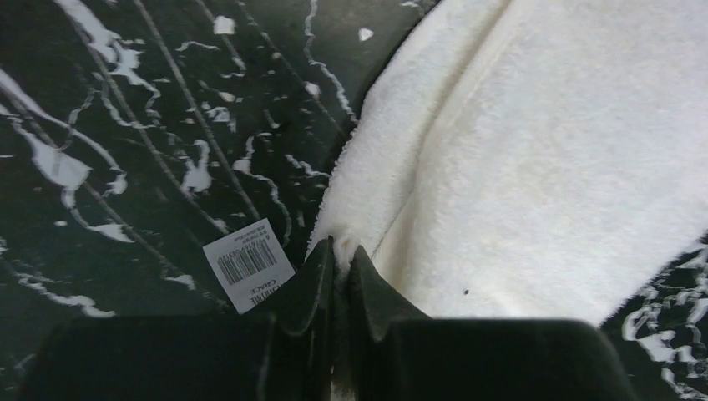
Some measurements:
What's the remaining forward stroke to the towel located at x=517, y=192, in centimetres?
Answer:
Still 2.1 centimetres.
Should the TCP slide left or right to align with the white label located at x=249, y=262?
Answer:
Pretty sure it's left.
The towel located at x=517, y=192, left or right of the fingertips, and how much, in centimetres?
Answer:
7.4 centimetres to the right to line up with the towel located at x=517, y=192.
